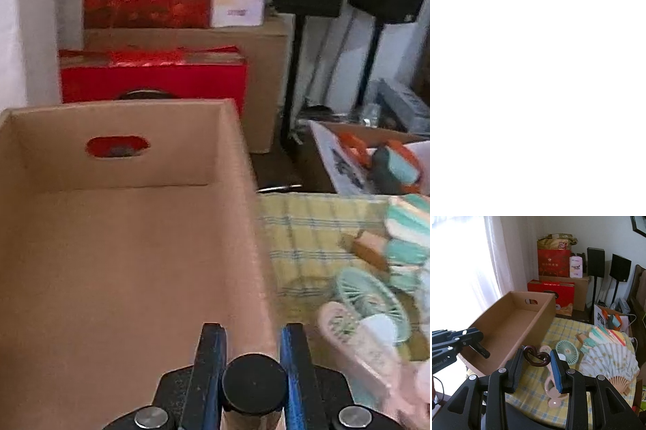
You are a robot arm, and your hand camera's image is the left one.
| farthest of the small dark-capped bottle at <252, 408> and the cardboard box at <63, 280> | the cardboard box |
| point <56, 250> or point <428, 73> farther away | point <428, 73> |
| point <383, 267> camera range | 40.3 cm |
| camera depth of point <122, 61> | 61.3 cm |
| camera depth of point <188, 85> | 64.4 cm |
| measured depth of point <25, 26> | 35.5 cm |
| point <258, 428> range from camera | 9.5 cm |
